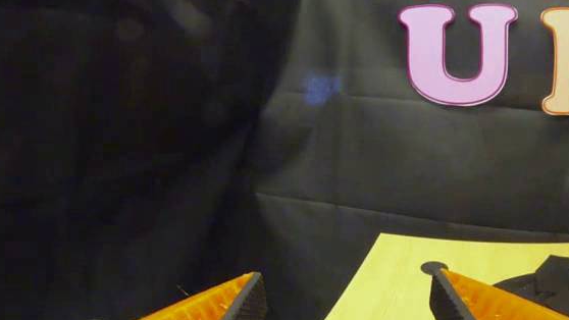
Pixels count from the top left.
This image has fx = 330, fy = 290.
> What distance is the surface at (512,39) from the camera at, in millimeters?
Approximately 580 mm
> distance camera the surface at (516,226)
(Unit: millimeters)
Approximately 654 mm
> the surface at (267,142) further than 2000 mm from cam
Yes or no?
No
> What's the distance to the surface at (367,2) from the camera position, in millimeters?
Approximately 781 mm
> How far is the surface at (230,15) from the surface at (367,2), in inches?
Approximately 16.2 in
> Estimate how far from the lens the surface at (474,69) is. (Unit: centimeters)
Approximately 65.7 cm
